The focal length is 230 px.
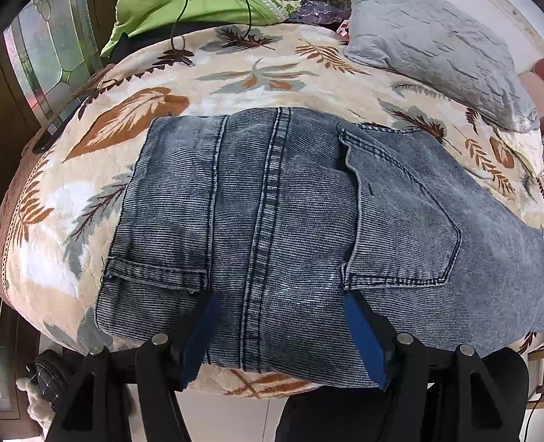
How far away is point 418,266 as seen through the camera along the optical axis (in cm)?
13.8

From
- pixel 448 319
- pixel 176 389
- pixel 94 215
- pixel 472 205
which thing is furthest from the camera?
pixel 472 205

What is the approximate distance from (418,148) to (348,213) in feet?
0.532

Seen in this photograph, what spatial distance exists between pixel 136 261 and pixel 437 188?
0.264 meters

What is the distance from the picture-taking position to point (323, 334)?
0.116m

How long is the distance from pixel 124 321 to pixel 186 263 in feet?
0.182

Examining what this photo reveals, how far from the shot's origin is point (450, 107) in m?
0.361

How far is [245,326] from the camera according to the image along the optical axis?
0.115 metres

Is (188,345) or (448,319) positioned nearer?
(188,345)

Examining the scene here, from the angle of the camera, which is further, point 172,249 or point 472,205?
point 472,205

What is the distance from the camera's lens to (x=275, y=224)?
0.130 metres

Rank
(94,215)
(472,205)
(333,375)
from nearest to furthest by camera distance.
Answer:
(333,375) < (94,215) < (472,205)

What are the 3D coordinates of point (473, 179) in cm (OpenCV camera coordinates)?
(27.8, -6.3, 22.3)

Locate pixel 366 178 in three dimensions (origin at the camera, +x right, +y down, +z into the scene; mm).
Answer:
(63, -29, 144)

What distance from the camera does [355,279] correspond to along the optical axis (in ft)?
0.409

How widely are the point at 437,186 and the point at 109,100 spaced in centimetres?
43.0

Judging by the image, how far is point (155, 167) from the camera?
0.471ft

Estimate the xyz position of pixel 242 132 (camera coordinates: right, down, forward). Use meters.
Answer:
(-0.021, -0.060, 0.148)

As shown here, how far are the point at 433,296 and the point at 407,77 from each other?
520 millimetres

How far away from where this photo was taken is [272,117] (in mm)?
158

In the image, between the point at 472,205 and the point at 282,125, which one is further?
the point at 472,205

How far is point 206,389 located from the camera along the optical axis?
0.445 ft

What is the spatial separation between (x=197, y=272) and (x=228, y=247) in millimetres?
23
